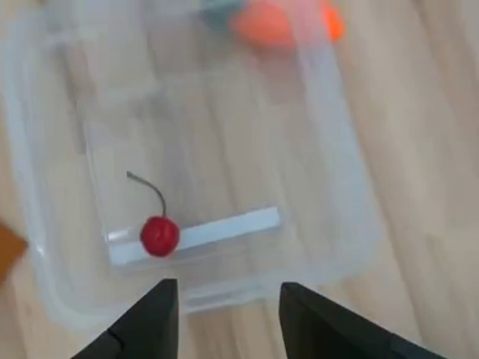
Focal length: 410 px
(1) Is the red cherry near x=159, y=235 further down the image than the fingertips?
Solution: No.
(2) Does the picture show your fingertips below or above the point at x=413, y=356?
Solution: The fingertips appear above the point at x=413, y=356 in the picture.
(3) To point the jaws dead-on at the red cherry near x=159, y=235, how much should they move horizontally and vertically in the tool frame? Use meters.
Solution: You'd move 0.027 m left and 0.036 m down.
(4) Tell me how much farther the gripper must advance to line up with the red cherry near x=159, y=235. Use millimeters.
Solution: Something like 138 mm.
